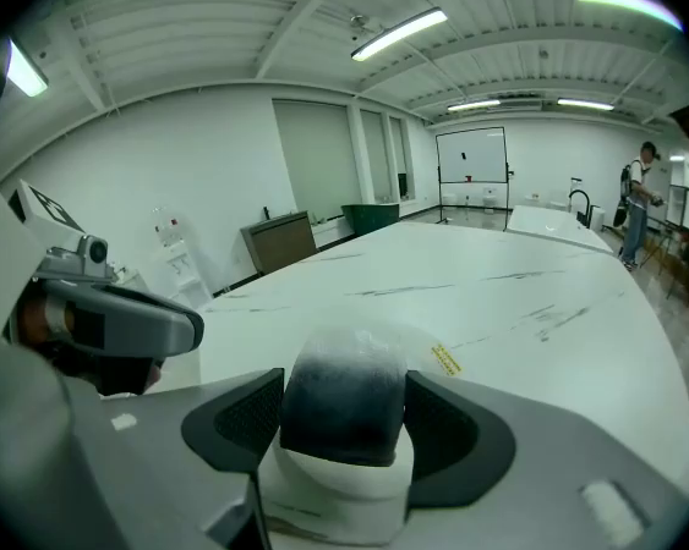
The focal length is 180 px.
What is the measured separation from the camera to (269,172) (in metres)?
2.35

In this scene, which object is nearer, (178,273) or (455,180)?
(178,273)

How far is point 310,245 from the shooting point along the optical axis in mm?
2472

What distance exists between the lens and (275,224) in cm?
211.6

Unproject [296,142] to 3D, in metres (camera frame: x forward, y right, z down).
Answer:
(2.560, -0.758, -2.113)

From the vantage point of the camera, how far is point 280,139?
7.857 ft

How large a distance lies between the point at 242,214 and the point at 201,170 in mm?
782

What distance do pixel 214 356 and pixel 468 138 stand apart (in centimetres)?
396.3

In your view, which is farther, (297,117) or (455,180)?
(455,180)

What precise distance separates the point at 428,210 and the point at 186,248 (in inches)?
220.72

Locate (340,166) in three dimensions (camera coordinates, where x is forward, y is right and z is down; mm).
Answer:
(3190, -73, -2019)

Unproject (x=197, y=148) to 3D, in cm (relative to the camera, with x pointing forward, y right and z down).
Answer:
(166.5, -178.8, -156.3)

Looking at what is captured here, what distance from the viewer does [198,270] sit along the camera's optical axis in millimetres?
2039

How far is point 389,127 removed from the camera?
11.532 ft

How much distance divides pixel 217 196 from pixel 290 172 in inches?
45.65

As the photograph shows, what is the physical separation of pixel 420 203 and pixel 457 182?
184.8 cm

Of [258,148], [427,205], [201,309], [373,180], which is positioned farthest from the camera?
[427,205]

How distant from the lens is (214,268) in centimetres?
217.5

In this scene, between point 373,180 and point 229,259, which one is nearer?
point 229,259

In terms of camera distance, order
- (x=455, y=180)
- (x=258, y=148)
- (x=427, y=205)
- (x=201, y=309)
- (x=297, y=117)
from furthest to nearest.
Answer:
(x=427, y=205) > (x=455, y=180) > (x=297, y=117) > (x=258, y=148) > (x=201, y=309)

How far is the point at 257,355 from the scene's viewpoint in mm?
202

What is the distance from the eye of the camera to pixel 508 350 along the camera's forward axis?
14.3cm

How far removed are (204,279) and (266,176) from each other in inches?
63.92
